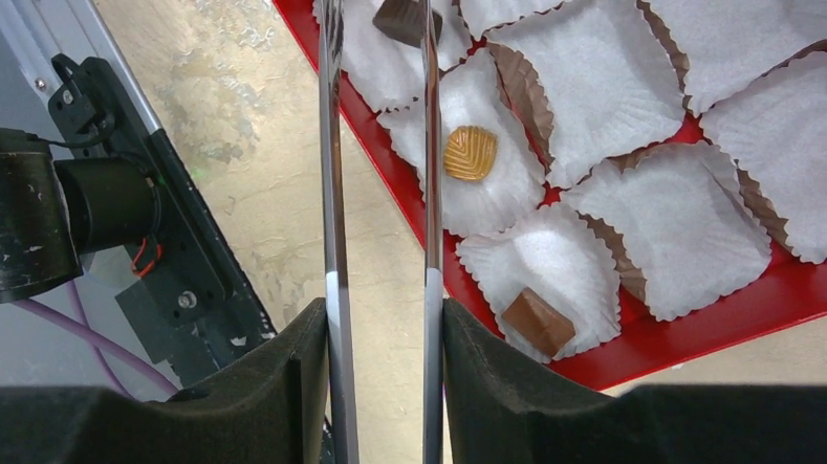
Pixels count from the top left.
Q: Pick the tray located at (782, 301) as your reference: is the dark chocolate located at (399, 21) to the left or to the right in the frame?
A: left
Q: Looking at this image, if the gripper moves 7 cm forward, will the fingertips stop short of the dark chocolate located at (399, 21)? True or false?
A: true
Q: with the tray located at (782, 301) as reference, is the dark chocolate located at (399, 21) up or down in the image
A: up
